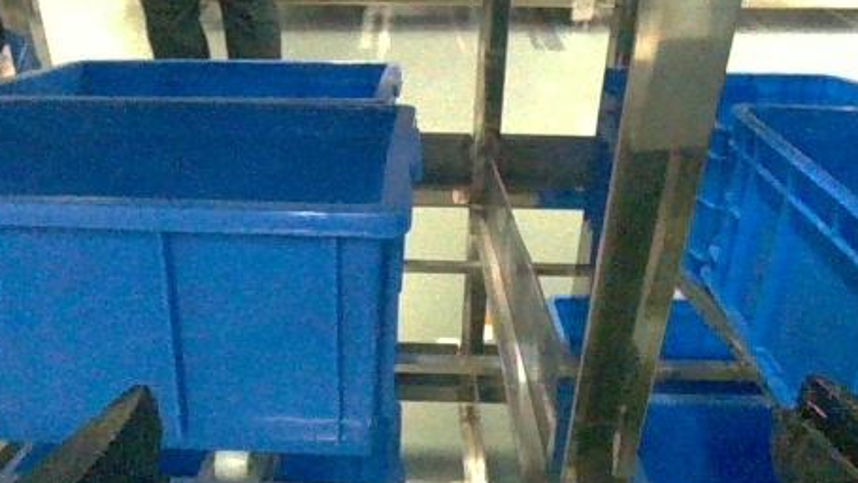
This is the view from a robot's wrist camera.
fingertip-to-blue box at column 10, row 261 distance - 42 cm
